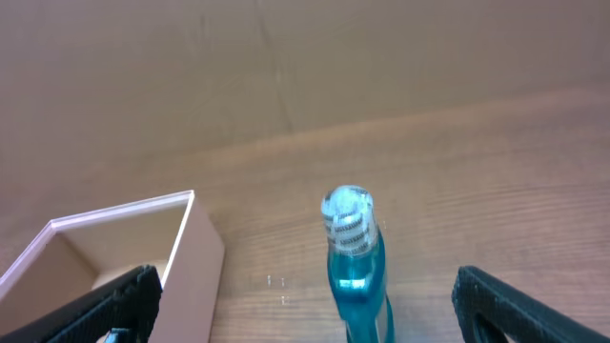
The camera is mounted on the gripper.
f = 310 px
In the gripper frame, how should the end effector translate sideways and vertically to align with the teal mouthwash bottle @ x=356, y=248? right by 0.032 m, down by 0.048 m
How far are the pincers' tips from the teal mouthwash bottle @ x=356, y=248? 0.097 m
